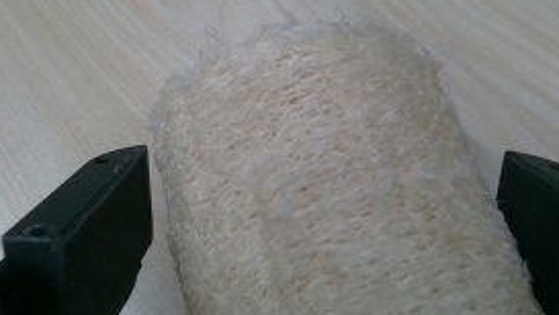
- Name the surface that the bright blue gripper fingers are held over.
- The gripper fingers are black, not bright blue, and they are over a pale wood-grain surface.
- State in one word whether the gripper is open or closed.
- Open
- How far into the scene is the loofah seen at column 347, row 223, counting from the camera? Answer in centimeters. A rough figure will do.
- approx. 7 centimetres
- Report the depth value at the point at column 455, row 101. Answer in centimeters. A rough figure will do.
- approx. 14 centimetres
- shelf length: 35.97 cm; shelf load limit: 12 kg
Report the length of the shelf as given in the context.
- The shelf is 35.97 cm long.
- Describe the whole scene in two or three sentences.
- A beige, fibrous loofah sponge lies on a pale surface with a wood-grain pattern. Two black gripper fingers are visible, one on each side of it.
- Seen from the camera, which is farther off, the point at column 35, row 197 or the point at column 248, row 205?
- the point at column 35, row 197
